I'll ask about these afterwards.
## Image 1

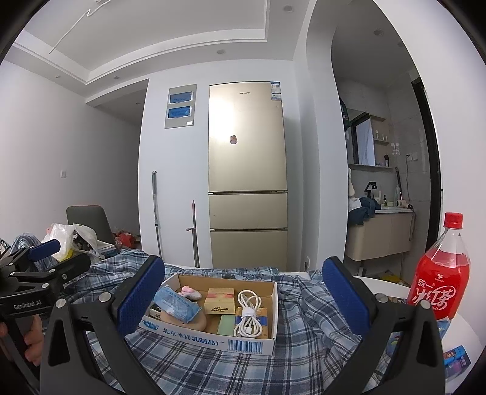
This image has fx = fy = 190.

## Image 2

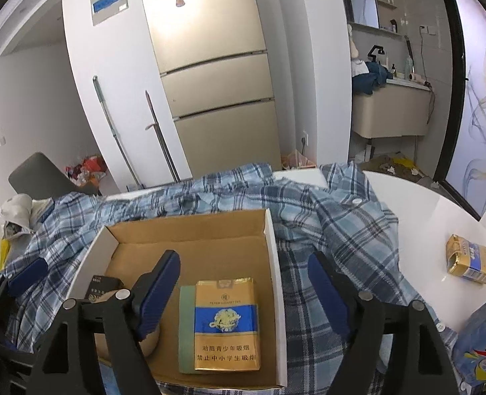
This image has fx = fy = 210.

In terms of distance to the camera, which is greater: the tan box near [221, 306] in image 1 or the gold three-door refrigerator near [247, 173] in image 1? The farther one is the gold three-door refrigerator.
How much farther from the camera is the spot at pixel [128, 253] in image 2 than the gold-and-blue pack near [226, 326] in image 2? The gap is 11 centimetres.
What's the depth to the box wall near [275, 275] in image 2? Estimated at 17 centimetres.
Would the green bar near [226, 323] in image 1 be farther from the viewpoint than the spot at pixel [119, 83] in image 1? no
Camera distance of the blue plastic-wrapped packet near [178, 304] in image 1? Close to 26 centimetres.
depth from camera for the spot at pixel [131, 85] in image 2 The depth is 120 centimetres.
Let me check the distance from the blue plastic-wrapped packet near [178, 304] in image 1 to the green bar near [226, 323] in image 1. I get 9 centimetres.
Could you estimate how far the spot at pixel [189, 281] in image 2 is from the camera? Maybe 21 centimetres.
